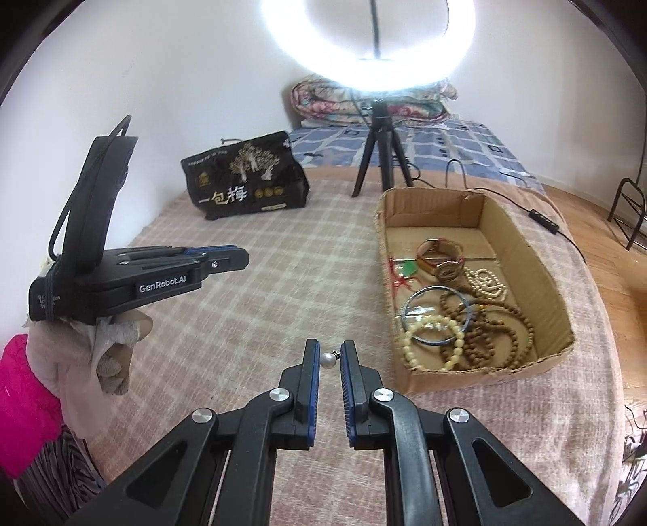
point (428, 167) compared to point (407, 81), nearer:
point (407, 81)
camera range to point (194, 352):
25.5 cm
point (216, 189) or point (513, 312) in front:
point (513, 312)
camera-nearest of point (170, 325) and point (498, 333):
point (498, 333)
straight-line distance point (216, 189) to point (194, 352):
31.8 cm
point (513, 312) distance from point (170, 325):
42.3 cm
